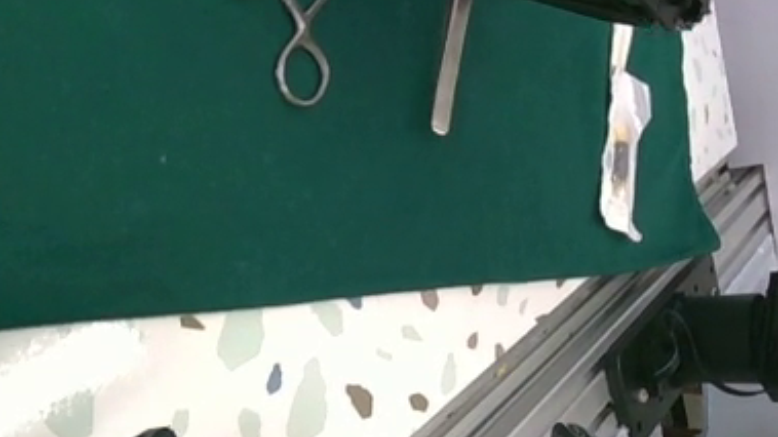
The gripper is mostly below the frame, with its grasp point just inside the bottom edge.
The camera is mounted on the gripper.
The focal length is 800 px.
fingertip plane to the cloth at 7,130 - 106 millimetres
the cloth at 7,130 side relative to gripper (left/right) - Left
